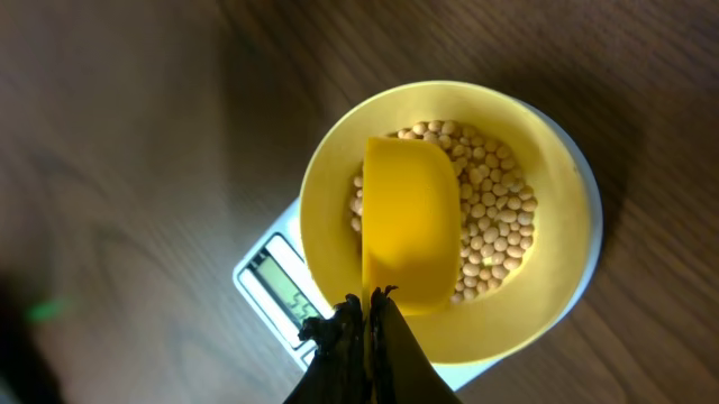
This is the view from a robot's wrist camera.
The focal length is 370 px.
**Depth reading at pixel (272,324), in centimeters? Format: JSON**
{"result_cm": 25.9}

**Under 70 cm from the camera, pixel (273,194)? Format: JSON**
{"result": true}

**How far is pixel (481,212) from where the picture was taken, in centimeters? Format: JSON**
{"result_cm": 17.8}

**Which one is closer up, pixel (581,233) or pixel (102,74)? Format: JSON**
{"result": "pixel (581,233)"}

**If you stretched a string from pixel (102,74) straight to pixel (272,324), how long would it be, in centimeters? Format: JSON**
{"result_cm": 25.3}

